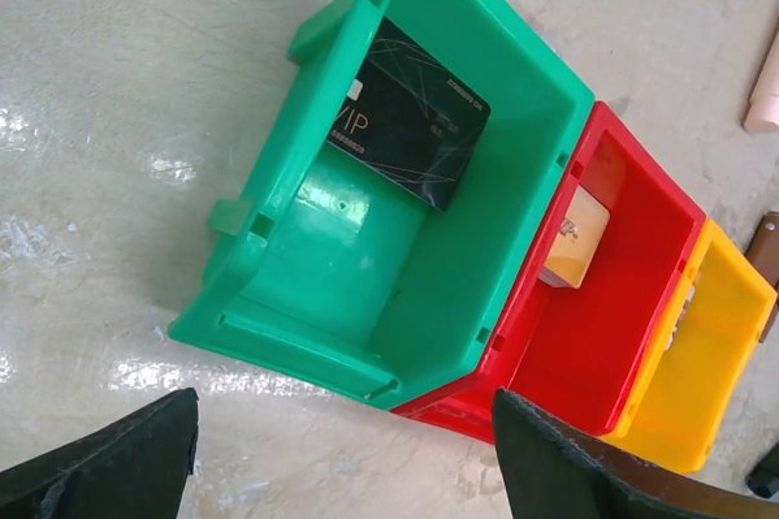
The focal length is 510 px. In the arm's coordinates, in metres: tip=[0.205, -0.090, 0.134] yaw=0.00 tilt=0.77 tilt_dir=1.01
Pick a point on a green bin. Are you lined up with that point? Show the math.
Green bin: at (338, 243)
Where the gripper would land if it went straight down: (265, 335)
Error right in the picture ≈ 0.052 m
Error up in the picture ≈ 0.035 m
Picture right, in the arm's axes = (cos(yaw), sin(yaw)) = (cos(0.00), sin(0.00)) = (1.000, 0.000)
Picture up, in the arm's axes = (-sin(yaw), cos(yaw)) = (0.000, 1.000)
Move = error right × picture right + error up × picture up = 0.052 × (1.000, 0.000) + 0.035 × (0.000, 1.000) = (0.052, 0.035) m
Goal = tip + move = (0.205, -0.090) + (0.052, 0.035) = (0.257, -0.055) m
Distance to move = √(0.052² + 0.035²) = 0.063 m
Lined up (within 0.02 m)? 0.063 ≥ 0.02, so no
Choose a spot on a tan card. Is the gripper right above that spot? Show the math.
Tan card: at (574, 238)
Where the gripper would land if it went straight down: (265, 335)
Error right in the picture ≈ 0.198 m
Error up in the picture ≈ 0.036 m
Picture right, in the arm's axes = (cos(yaw), sin(yaw)) = (cos(0.00), sin(0.00)) = (1.000, 0.000)
Picture up, in the arm's axes = (-sin(yaw), cos(yaw)) = (0.000, 1.000)
Move = error right × picture right + error up × picture up = 0.198 × (1.000, 0.000) + 0.036 × (0.000, 1.000) = (0.198, 0.036) m
Goal = tip + move = (0.205, -0.090) + (0.198, 0.036) = (0.403, -0.054) m
Distance to move = √(0.198² + 0.036²) = 0.201 m
Lined up (within 0.02 m)? 0.201 ≥ 0.02, so no
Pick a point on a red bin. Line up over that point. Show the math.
Red bin: at (597, 346)
Where the gripper would land if it went straight down: (265, 335)
Error right in the picture ≈ 0.202 m
Error up in the picture ≈ -0.027 m
Picture right, in the arm's axes = (cos(yaw), sin(yaw)) = (cos(0.00), sin(0.00)) = (1.000, 0.000)
Picture up, in the arm's axes = (-sin(yaw), cos(yaw)) = (0.000, 1.000)
Move = error right × picture right + error up × picture up = 0.202 × (1.000, 0.000) + (-0.027) × (0.000, 1.000) = (0.202, -0.027) m
Goal = tip + move = (0.205, -0.090) + (0.202, -0.027) = (0.407, -0.117) m
Distance to move = √(0.202² + (-0.027)²) = 0.204 m
Lined up before moving (within 0.02 m)? 0.204 ≥ 0.02, so no
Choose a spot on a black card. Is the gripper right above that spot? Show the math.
Black card: at (405, 115)
Where the gripper would land if it went straight down: (265, 335)
Error right in the picture ≈ 0.073 m
Error up in the picture ≈ 0.097 m
Picture right, in the arm's axes = (cos(yaw), sin(yaw)) = (cos(0.00), sin(0.00)) = (1.000, 0.000)
Picture up, in the arm's axes = (-sin(yaw), cos(yaw)) = (0.000, 1.000)
Move = error right × picture right + error up × picture up = 0.073 × (1.000, 0.000) + 0.097 × (0.000, 1.000) = (0.073, 0.097) m
Goal = tip + move = (0.205, -0.090) + (0.073, 0.097) = (0.278, 0.007) m
Distance to move = √(0.073² + 0.097²) = 0.121 m
Lined up (within 0.02 m)? 0.121 ≥ 0.02, so no
